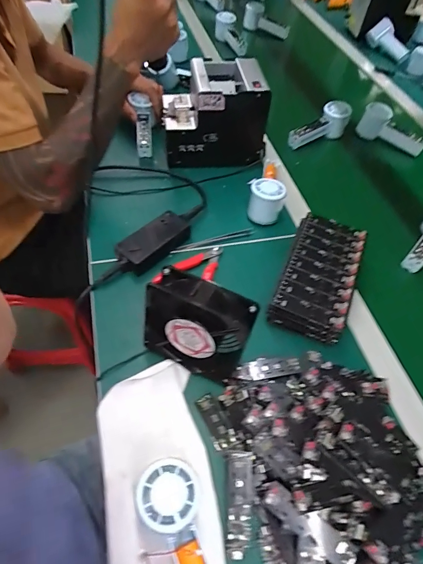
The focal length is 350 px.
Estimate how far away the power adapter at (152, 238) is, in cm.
54.5
